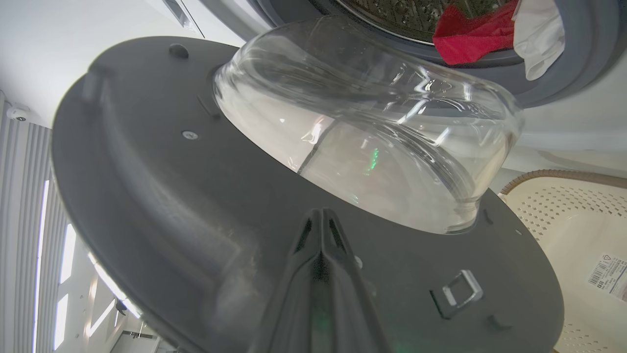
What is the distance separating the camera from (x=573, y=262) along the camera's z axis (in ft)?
1.283

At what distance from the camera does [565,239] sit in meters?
0.383

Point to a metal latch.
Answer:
[460, 291]

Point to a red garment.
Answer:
(470, 37)

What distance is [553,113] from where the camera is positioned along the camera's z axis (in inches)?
9.89

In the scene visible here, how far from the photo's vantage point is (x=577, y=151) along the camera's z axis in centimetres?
28.3

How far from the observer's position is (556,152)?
0.319 meters

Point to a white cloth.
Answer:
(539, 35)
